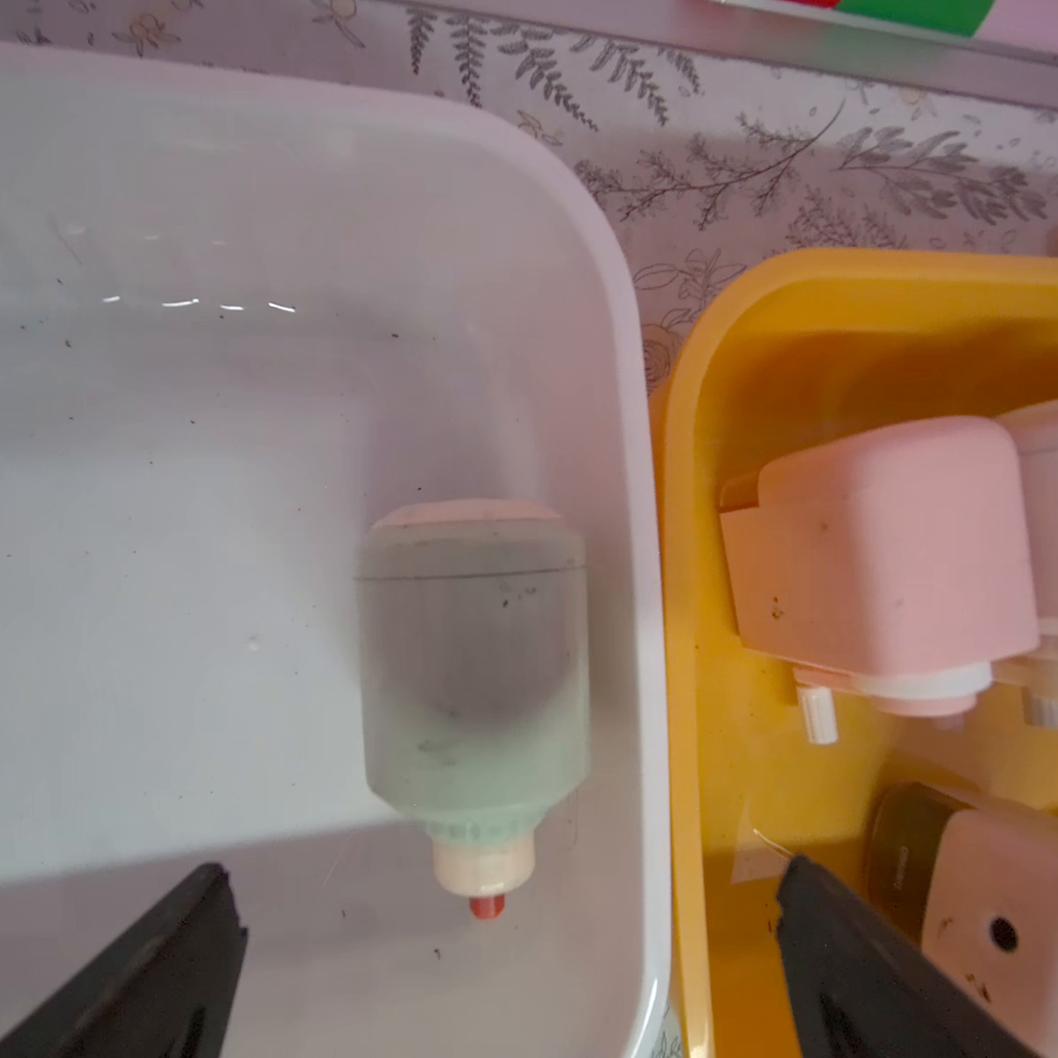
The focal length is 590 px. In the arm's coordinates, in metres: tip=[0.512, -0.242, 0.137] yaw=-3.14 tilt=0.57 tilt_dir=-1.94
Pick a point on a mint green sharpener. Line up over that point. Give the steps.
Mint green sharpener: at (474, 679)
Spot straight below the gripper: (488, 819)
Offset right in the picture ≈ -0.004 m
Offset up in the picture ≈ 0.027 m
Picture right, in the arm's axes = (cos(yaw), sin(yaw)) = (cos(-3.14), sin(-3.14)) = (-1.000, -0.002)
Picture up, in the arm's axes = (-sin(yaw), cos(yaw)) = (0.002, -1.000)
Move = offset right × picture right + offset up × picture up = -0.004 × (-1.000, -0.002) + 0.027 × (0.002, -1.000) = (0.004, -0.027) m
Target = tip + move = (0.512, -0.242) + (0.004, -0.027) = (0.516, -0.269) m
Length of the move = √(0.004² + (-0.027)²) = 0.027 m
Already lined up (within 0.02 m)? 0.027 ≥ 0.02, so no
